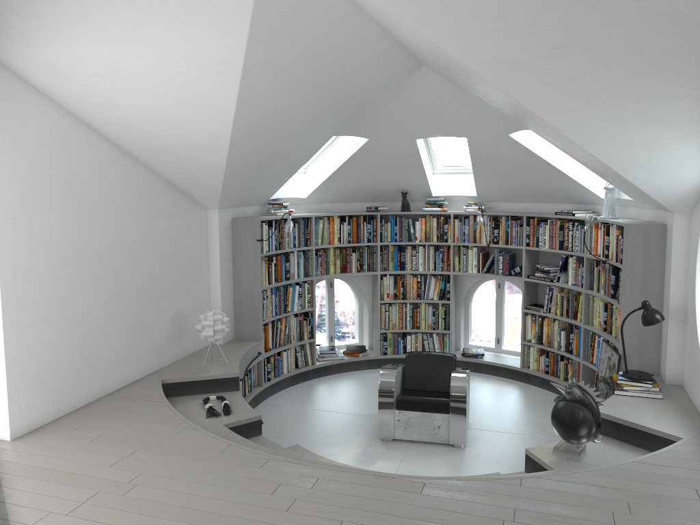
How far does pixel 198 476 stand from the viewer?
3649 millimetres

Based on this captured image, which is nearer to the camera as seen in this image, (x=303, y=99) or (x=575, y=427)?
(x=575, y=427)

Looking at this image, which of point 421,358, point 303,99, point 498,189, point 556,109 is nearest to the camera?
point 556,109

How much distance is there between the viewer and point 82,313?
4.78 m

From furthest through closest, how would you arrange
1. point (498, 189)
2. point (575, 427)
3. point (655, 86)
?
point (498, 189), point (575, 427), point (655, 86)

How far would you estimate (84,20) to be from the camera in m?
3.45

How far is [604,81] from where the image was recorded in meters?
3.41

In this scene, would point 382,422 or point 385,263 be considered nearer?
point 382,422

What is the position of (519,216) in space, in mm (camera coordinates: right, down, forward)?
(2115, -350, 7574)

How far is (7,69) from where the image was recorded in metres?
4.06

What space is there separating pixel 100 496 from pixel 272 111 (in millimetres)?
2876

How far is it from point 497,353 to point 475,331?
884 inches

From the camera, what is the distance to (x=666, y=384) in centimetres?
522

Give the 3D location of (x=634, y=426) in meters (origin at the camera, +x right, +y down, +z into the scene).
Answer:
(2.07, 1.32, 4.40)

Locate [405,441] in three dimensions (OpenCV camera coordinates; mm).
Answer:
(521, 1865, 5737)

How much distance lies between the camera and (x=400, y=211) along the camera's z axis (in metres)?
7.81

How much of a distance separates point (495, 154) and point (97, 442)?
488 centimetres

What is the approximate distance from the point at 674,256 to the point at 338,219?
386 centimetres

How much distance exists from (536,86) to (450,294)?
4.59 meters

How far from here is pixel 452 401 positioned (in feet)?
18.2

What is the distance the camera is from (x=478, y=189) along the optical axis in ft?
25.0

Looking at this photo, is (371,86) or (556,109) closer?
(556,109)

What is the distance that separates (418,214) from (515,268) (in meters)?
1.47
